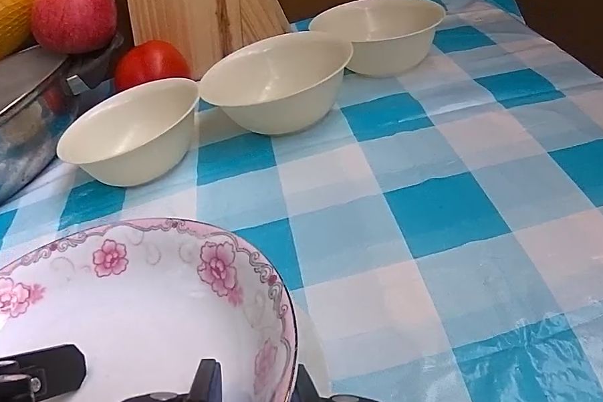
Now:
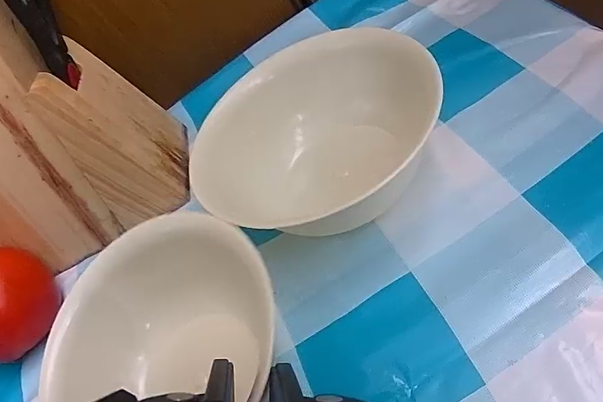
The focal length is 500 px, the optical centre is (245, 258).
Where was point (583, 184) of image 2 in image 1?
[506, 80]
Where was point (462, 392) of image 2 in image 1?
[422, 126]
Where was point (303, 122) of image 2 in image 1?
[371, 32]
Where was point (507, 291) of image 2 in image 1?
[453, 102]
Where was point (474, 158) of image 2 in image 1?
[454, 65]
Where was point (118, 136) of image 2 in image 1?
[268, 8]
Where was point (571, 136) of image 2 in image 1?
[508, 66]
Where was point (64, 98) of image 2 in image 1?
out of view
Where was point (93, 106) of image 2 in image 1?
out of view
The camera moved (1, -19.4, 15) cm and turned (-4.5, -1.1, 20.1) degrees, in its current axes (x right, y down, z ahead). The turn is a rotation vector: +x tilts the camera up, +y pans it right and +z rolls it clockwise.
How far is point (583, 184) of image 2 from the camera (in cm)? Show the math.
Same point in image 1: (506, 80)
Lens distortion: too large to triangulate
Estimated depth ≈ 16.2 cm
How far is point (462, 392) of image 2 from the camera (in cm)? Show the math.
Same point in image 1: (422, 126)
Lens distortion: too large to triangulate
Estimated depth ≈ 15.2 cm
